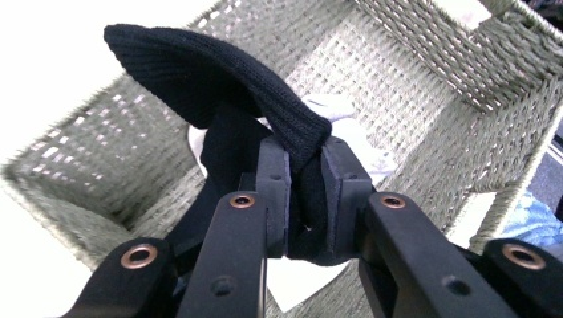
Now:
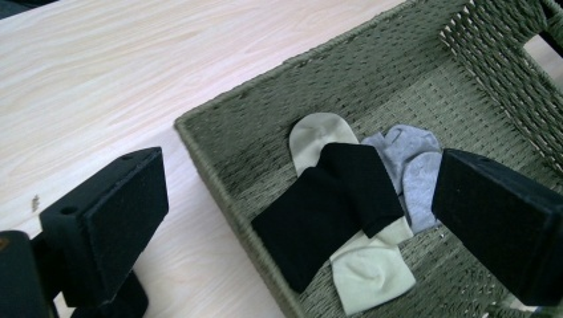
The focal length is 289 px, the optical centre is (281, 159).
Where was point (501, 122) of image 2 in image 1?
[416, 67]
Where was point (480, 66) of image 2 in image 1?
[384, 12]
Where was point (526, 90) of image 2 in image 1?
[431, 30]
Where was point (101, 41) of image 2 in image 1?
out of view
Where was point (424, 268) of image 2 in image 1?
hidden
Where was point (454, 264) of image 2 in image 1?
hidden
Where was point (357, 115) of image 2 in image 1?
hidden
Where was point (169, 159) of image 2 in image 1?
hidden
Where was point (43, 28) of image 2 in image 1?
out of view
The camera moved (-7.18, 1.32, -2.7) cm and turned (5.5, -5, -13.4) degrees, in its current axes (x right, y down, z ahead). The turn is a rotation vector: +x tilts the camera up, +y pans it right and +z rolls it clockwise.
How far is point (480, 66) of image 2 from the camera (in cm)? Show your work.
Match in image 1: (384, 12)
Lens distortion: small
Without the rotation = (384, 12) rotated by (-5.5, 5, 13.4) degrees = (437, 70)
Parallax in x = 437 - 480 = -43 px
Pixels from centre = 437 - 281 = 156 px
Depth = (focal length * move right - pixels from centre * move ahead) / parallax = (289 * (-7.18) - 156 * (-2.7)) / (-43) = (-2075.02 - (-421.2)) / (-43) = -1653.82 / (-43) = 38.5 cm
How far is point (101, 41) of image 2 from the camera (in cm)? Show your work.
Match in image 1: out of view, so can't triangulate
Depth by eye ≈ 33.9 cm
